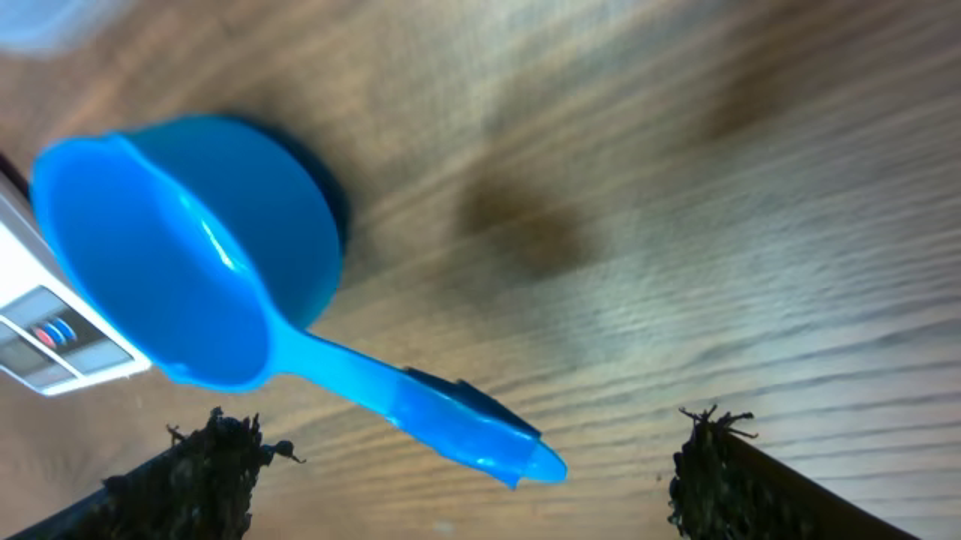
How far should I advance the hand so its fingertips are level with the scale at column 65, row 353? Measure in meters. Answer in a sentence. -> The axial distance from the jaws to the scale at column 65, row 353 is 0.15 m.
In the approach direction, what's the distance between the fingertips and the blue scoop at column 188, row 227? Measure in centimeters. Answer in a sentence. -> The gripper's remaining advance to be level with the blue scoop at column 188, row 227 is 9 cm.
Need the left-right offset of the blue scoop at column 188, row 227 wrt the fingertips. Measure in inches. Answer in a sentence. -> The lateral shift required before the jaws line up with the blue scoop at column 188, row 227 is 4 in to the left.
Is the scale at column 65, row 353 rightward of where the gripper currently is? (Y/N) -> N
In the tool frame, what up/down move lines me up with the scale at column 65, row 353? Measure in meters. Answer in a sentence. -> The TCP, moving up or down in the gripper's own frame to center on the scale at column 65, row 353, needs to go 0.09 m down.
